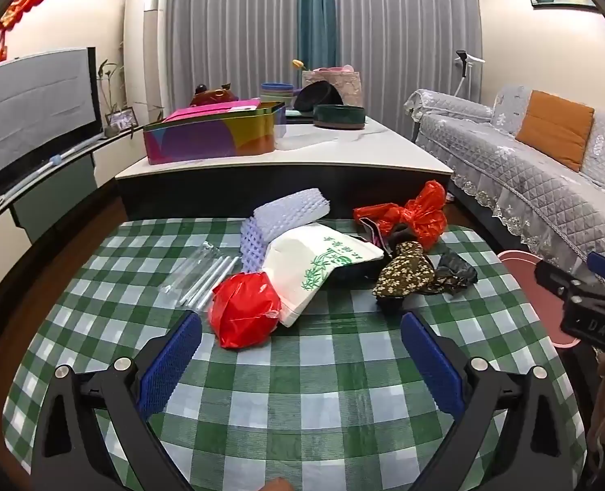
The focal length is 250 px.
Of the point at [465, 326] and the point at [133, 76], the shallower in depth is the point at [465, 326].
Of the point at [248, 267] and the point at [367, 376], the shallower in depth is the point at [367, 376].
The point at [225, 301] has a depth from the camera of 23.2 cm.
